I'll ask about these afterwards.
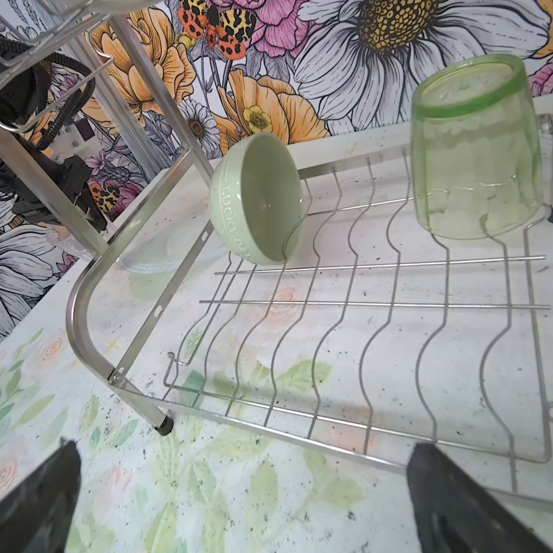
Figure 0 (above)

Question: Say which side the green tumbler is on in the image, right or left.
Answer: right

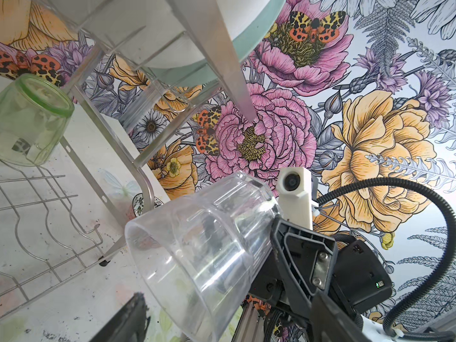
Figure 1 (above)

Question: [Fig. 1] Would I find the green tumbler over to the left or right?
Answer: left

